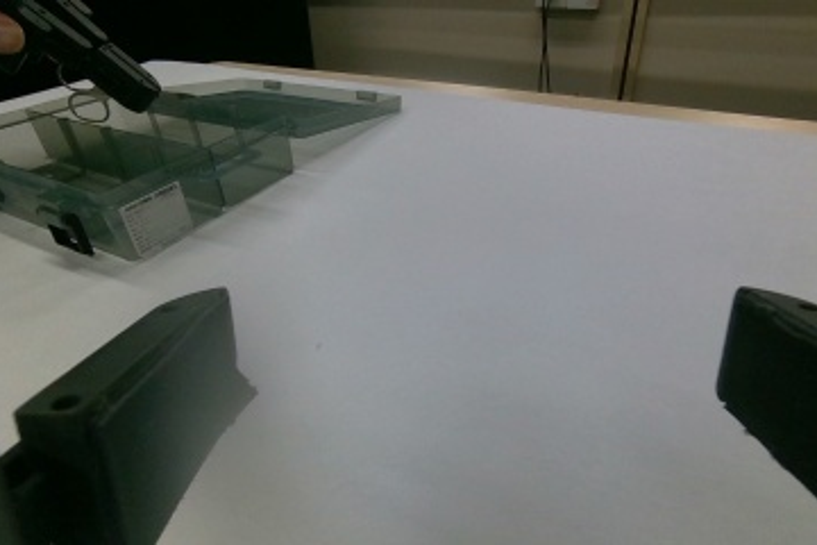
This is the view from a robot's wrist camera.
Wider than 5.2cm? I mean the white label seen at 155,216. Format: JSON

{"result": false}

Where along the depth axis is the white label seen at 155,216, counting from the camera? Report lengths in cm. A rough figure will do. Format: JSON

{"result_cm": 25}

